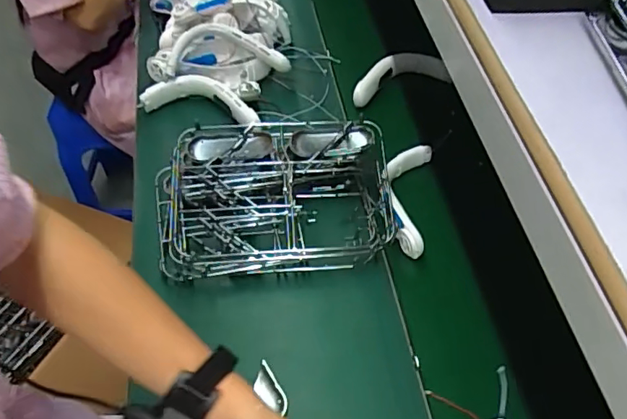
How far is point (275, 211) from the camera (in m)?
0.734
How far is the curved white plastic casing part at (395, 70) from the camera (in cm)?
100.3
